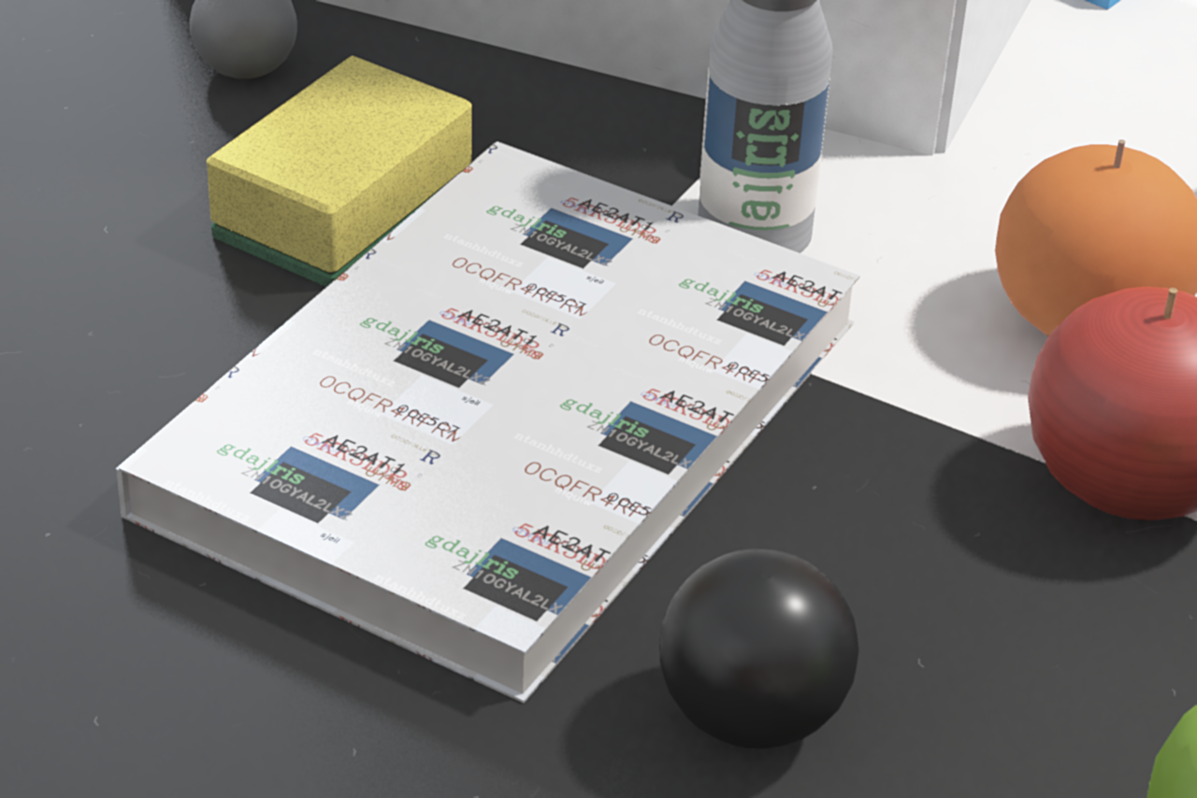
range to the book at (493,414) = 82.7 cm
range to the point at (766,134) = 89.6 cm
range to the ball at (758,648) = 71.1 cm
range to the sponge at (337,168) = 90.7 cm
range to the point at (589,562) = 77.5 cm
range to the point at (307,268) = 91.1 cm
